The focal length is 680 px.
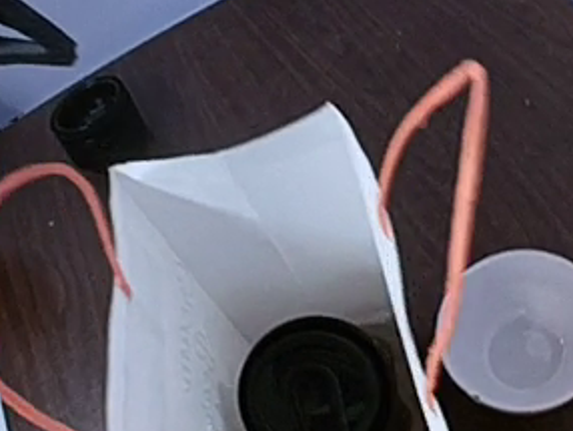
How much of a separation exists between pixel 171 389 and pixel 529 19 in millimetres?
550

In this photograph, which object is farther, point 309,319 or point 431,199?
point 431,199

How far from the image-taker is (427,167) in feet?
1.95

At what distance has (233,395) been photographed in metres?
0.37

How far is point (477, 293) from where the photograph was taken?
1.526ft

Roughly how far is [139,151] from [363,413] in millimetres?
445

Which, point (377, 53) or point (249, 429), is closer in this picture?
point (249, 429)

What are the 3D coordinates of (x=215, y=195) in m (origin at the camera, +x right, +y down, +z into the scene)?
(-0.034, -0.009, 0.325)

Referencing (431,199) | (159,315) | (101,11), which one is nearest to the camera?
(159,315)

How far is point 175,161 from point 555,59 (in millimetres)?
461

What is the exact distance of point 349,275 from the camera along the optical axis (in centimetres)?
37.1

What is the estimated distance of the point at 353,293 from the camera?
1.257 feet

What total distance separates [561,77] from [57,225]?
0.53 metres

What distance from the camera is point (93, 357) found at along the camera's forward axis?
589 mm

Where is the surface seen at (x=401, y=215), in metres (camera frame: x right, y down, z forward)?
(0.098, 0.000, 0.576)

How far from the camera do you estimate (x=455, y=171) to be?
1.917 feet

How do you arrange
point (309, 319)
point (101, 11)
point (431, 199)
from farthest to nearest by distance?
point (101, 11)
point (431, 199)
point (309, 319)

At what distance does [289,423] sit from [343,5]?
21.08 inches

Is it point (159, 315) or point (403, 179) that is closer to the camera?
point (159, 315)

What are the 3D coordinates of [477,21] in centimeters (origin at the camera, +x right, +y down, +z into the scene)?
(20.1, -20.4, 67.8)

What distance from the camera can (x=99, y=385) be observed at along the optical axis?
57.0 centimetres

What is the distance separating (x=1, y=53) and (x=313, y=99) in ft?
1.32

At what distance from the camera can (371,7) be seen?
73.6 cm
